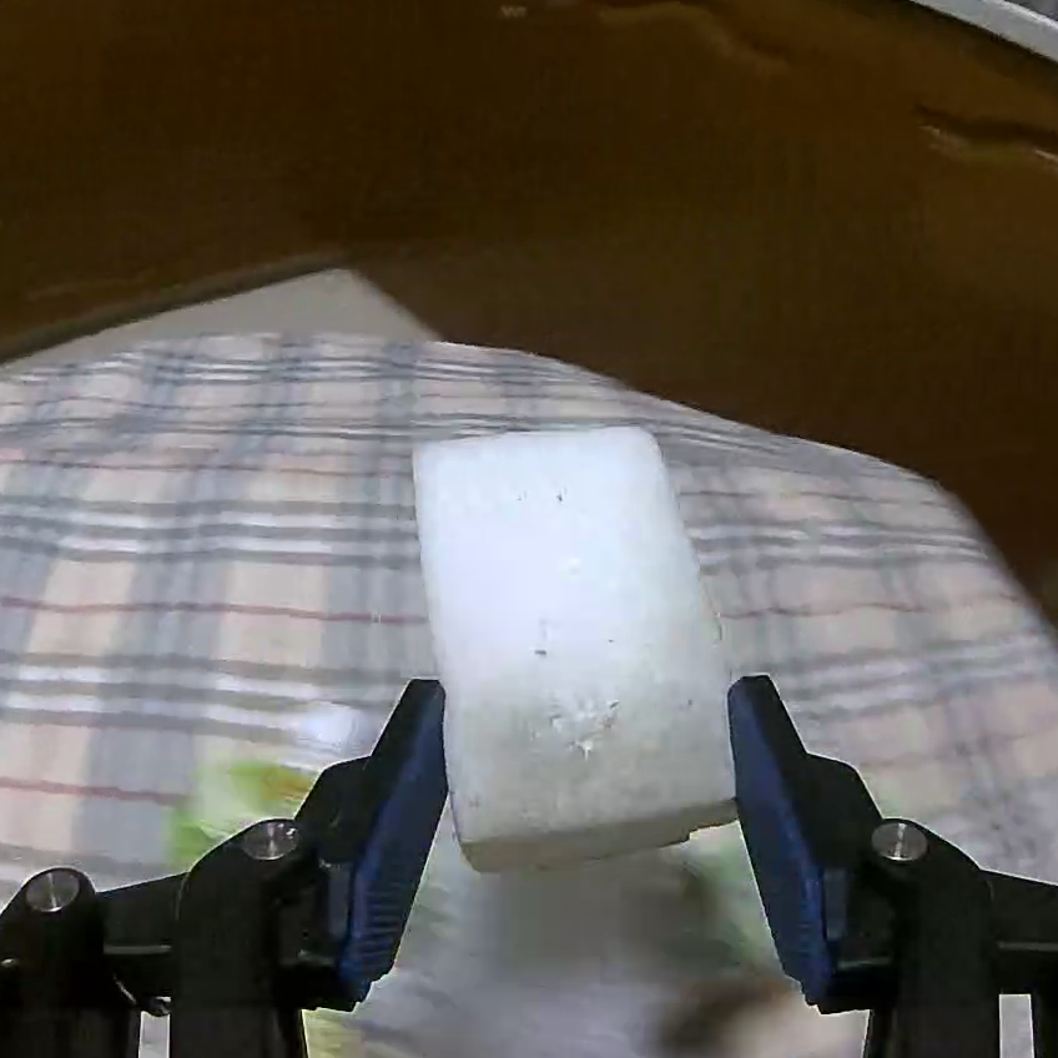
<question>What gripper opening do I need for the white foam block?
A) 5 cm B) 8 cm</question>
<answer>A</answer>
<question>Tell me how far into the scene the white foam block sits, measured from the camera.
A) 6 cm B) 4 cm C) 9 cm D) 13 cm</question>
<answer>D</answer>
